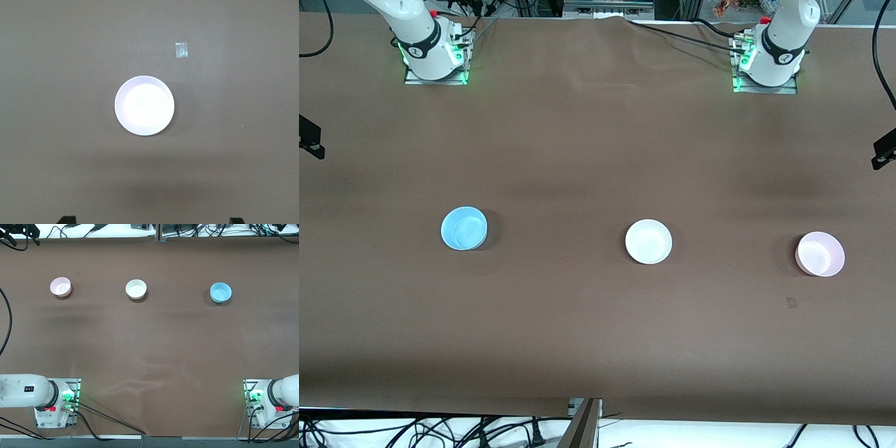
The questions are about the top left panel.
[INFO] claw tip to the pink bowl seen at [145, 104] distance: 403 mm.
